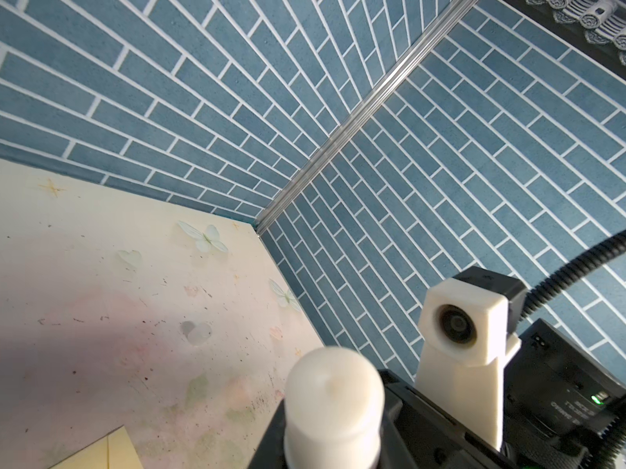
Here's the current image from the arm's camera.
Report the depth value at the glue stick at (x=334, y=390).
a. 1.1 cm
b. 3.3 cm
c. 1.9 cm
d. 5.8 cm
d
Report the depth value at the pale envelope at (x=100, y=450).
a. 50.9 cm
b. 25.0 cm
b
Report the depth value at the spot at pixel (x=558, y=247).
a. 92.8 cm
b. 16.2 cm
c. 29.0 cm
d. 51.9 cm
d
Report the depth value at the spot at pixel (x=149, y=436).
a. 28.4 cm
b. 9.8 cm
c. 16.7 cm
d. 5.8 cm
a
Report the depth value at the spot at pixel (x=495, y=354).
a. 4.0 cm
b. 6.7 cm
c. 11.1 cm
c
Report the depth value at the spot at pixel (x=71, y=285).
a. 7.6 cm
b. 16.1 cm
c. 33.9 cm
c
